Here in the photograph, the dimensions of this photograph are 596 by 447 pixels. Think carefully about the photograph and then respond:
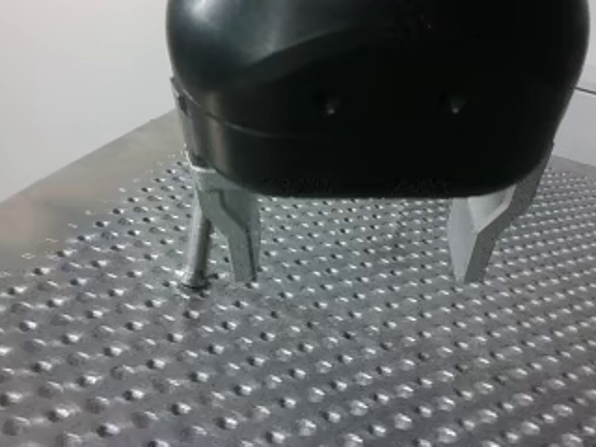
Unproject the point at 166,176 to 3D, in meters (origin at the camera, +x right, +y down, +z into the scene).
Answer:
(-0.097, -0.035, 0.425)

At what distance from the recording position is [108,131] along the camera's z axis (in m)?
1.33

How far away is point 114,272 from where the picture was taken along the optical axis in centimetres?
30.2

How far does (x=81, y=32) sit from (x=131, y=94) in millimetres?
159

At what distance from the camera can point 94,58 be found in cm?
126.6

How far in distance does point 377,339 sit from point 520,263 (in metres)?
0.17

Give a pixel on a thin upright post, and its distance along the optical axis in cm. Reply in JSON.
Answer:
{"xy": [196, 250], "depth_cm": 29.8}

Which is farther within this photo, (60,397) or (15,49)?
(15,49)

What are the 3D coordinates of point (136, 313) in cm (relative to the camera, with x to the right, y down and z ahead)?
(-7.8, 4.4, 27.6)

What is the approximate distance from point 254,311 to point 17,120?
4.219ft

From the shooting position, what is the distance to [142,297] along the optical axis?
28.9 centimetres

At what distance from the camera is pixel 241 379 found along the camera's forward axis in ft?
0.82

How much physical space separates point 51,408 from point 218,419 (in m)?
0.06

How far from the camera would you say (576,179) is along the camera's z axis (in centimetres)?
63.0

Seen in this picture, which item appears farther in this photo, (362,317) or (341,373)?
(362,317)

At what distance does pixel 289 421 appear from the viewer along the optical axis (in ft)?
0.76

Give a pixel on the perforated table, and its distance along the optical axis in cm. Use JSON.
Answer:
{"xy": [380, 371], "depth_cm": 27.5}

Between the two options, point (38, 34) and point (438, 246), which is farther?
point (38, 34)

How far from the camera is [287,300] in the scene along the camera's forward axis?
311 mm
